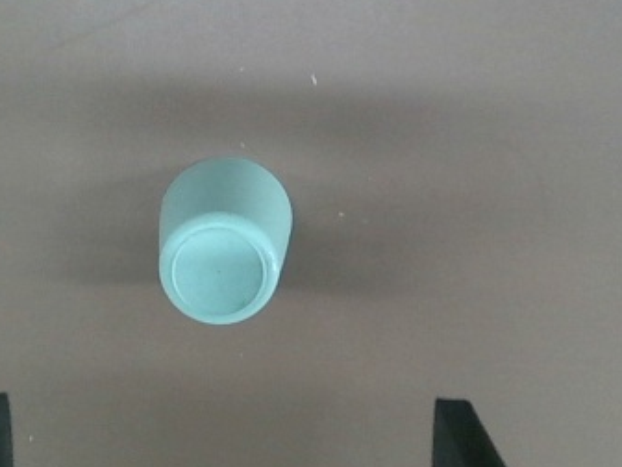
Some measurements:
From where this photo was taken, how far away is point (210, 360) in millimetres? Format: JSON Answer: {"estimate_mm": 445}
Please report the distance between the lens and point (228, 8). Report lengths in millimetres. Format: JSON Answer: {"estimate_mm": 377}
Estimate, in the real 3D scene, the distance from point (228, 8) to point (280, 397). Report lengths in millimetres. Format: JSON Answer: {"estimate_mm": 237}
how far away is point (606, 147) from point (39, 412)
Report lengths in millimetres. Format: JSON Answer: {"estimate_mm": 376}
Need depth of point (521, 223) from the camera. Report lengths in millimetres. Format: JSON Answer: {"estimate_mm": 430}
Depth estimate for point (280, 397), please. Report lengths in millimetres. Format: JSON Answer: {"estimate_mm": 456}
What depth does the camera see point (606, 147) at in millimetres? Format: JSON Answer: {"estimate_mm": 419}
